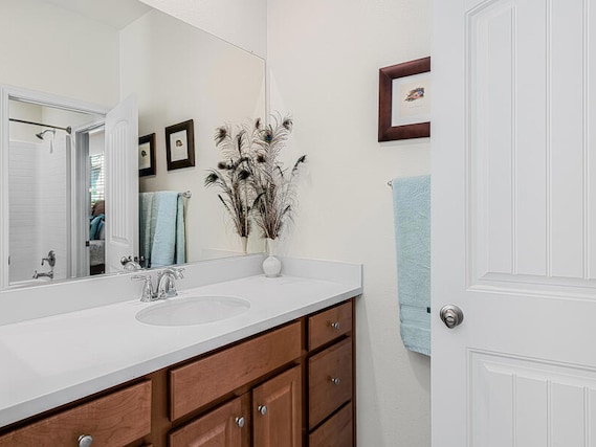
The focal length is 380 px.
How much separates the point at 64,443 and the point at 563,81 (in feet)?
4.75

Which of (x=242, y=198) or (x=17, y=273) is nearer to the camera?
(x=17, y=273)

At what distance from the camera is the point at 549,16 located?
1.04 m

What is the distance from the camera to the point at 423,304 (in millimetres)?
1487

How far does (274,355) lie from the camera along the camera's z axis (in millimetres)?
1249

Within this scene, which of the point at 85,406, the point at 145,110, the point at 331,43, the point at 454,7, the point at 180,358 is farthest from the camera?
the point at 331,43

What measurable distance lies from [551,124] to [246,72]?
1.39m

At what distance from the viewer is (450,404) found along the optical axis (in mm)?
1191

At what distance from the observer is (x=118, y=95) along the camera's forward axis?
1407 mm

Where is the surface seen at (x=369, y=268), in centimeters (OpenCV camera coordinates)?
(32, 20, 171)

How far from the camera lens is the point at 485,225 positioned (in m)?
1.13

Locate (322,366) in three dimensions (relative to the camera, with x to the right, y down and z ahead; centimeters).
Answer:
(9, 56, 149)

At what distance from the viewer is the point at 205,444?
1.01 m

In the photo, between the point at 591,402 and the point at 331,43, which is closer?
the point at 591,402

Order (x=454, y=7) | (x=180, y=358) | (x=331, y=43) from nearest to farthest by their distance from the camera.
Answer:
(x=180, y=358) → (x=454, y=7) → (x=331, y=43)

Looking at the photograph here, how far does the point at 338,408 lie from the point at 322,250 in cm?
70

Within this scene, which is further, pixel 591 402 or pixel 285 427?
pixel 285 427

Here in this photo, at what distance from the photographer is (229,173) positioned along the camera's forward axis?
1.86 meters

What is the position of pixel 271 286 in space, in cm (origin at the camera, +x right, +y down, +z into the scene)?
(-12, 28, 171)

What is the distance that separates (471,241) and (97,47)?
142cm

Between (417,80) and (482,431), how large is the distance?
1.27 m

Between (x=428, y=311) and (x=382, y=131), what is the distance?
2.48 ft

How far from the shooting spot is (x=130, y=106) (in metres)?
1.45
